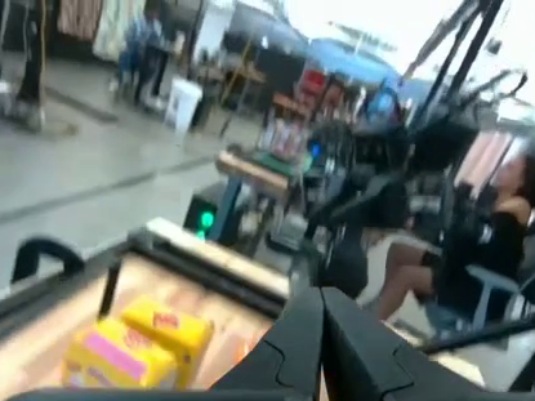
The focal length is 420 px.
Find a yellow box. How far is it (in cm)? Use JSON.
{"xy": [116, 360], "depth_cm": 29.6}
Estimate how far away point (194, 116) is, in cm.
549.7
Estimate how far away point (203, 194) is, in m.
2.37
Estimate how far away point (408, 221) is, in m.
0.44
